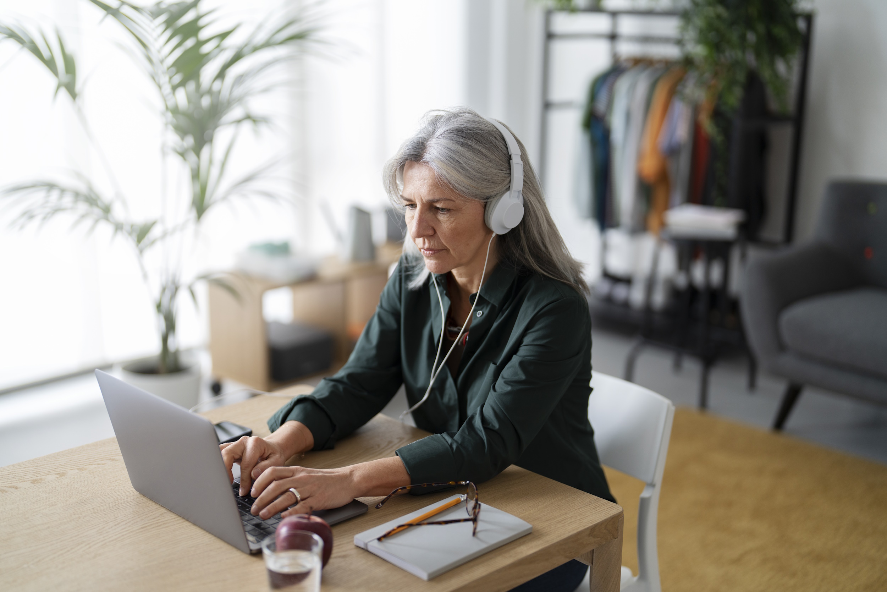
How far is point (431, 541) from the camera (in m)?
1.03
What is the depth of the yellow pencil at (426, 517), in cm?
111.0
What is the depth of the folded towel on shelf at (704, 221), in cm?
339.1
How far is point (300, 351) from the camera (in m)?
3.35
